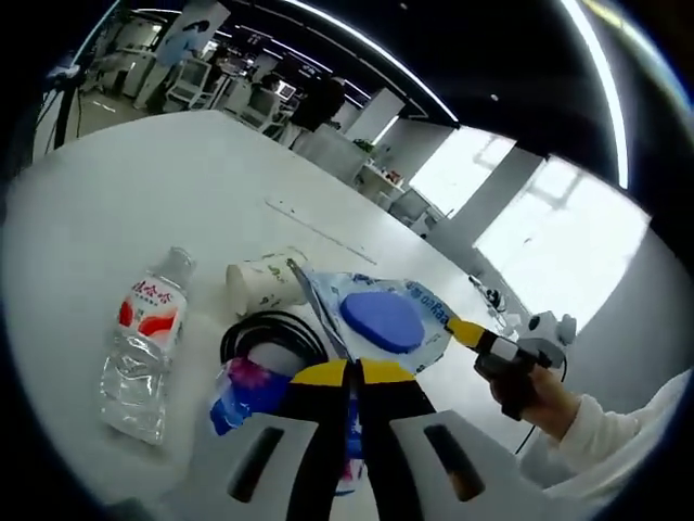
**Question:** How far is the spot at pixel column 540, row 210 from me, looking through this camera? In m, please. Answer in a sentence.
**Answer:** The camera's distance to the spot at pixel column 540, row 210 comes out to 2.04 metres.

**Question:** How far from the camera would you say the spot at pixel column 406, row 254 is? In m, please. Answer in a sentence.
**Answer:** The z-distance from the camera to the spot at pixel column 406, row 254 is 0.80 metres.

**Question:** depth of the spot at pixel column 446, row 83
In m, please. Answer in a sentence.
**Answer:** The camera sees the spot at pixel column 446, row 83 at a depth of 3.06 metres.

